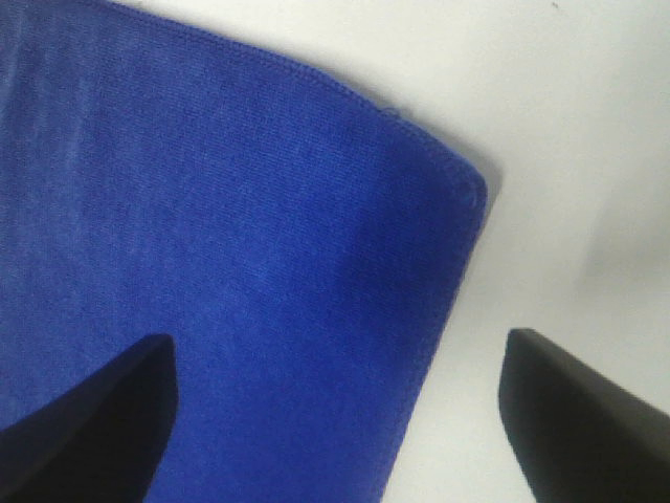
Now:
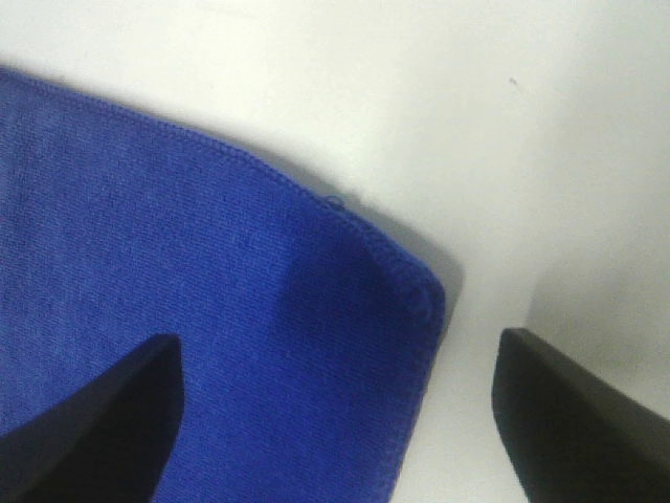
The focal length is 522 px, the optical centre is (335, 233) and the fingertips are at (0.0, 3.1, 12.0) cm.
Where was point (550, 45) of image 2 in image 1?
out of view
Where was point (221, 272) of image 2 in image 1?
[285, 179]
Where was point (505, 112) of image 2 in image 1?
[547, 33]
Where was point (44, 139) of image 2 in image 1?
[124, 60]
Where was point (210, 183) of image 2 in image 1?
[278, 99]
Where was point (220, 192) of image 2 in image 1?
[286, 107]
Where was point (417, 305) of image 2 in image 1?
[465, 196]
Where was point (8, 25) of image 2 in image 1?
out of view
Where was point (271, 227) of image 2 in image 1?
[332, 138]
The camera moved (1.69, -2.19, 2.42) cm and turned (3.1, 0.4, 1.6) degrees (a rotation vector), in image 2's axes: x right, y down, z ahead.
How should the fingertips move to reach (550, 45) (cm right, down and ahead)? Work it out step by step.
Match in image 1: out of view, so can't triangulate
Estimated depth ≈ 13.5 cm
Right of the camera = (x − centre x) × depth / focal length = (550 − 335) × 13.5 / 522 = 5.6 cm
Down from the camera = (y − centre y) × depth / focal length = (45 − 233) × 13.5 / 522 = -4.9 cm
From the fingertips = (right, down, depth) − fingertips = (5.6, -4.9, 13.5) − (0.0, 3.1, 12.0) = (5.6, -8.0, 1.5) cm
Would closing now pinch that exact spot? no
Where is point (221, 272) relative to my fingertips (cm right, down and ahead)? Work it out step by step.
Match in image 1: (285, 179)
Lens distortion: small
Corrected for the turn = (285, 179) rotated by (-3.1, -0.4, -1.6) degrees = (280, 209)
Parallax in y = 209 − 272 = -63 px
Pixels from centre = 209 − 233 = -24 px
Depth = (focal length × move down − pixels from centre × move ahead) / parallax = (522 × (-2.19) − (-24) × 2.42) / (-63) = (-1143.18 − (-58.08)) / (-63) = -1085.1 / (-63) = 17.2 cm
Right of the camera = (x − centre x) × depth / focal length = (221 − 335) × 17.2 / 522 = -3.8 cm
Down from the camera = (y − centre y) × depth / focal length = (272 − 233) × 17.2 / 522 = 1.3 cm
From the fingertips = (right, down, depth) − fingertips = (-3.8, 1.3, 17.2) − (0.0, 3.1, 12.0) = (-3.8, -1.8, 5.2) cm
Would closing now pinch that exact spot? no
